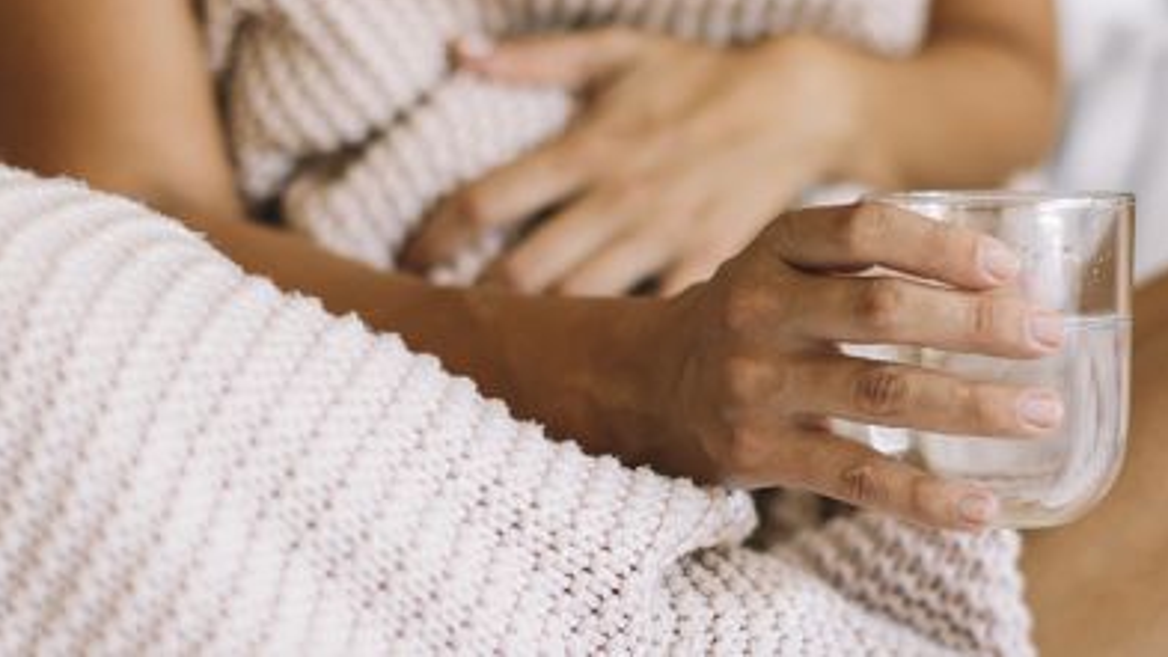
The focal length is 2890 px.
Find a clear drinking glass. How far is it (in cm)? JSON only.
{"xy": [1077, 373], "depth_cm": 84.6}
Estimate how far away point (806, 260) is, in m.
0.850
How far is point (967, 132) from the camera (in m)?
1.233
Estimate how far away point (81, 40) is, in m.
1.102
